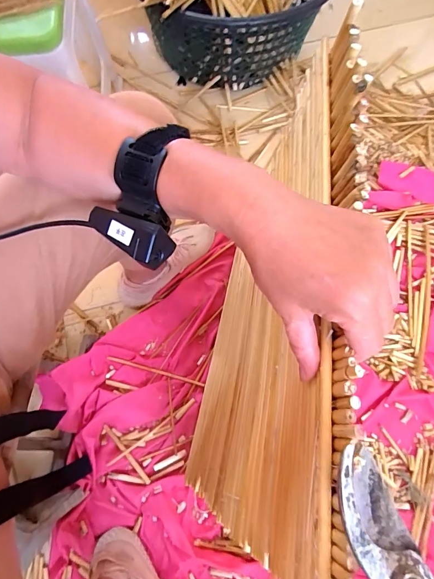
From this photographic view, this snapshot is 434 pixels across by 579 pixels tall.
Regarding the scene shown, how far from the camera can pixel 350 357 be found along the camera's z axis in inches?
9.42

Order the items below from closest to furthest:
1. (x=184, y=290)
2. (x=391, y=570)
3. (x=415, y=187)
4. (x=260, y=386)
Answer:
(x=391, y=570) < (x=260, y=386) < (x=184, y=290) < (x=415, y=187)

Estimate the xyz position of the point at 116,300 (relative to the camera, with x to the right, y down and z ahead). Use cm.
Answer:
(-21.5, 2.3, 75.5)

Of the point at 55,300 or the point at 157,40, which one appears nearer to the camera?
the point at 55,300

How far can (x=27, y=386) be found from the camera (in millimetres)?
483

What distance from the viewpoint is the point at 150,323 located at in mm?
720

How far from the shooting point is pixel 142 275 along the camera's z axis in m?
0.664

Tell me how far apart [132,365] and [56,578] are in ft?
1.148

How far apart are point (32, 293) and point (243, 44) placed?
70.9cm

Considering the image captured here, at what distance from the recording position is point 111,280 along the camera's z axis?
29.94 inches

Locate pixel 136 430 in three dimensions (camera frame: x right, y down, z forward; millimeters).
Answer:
(-151, 259, 666)

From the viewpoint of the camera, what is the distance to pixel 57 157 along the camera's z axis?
27.8 cm

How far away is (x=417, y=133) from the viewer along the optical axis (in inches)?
35.05

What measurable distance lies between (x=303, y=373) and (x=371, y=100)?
0.919 meters

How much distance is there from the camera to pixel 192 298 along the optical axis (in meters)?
0.736

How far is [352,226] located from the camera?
0.738 feet

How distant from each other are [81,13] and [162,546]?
102.0cm

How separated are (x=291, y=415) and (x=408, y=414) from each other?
0.527 m

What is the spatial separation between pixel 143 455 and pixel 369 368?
45.8 cm

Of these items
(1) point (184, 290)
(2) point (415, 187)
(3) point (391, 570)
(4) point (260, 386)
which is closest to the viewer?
(3) point (391, 570)

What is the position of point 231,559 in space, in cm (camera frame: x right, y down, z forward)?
(2.0, 43.7, 59.8)

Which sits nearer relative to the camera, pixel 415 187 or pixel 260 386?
pixel 260 386

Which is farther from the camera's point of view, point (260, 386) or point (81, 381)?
point (81, 381)
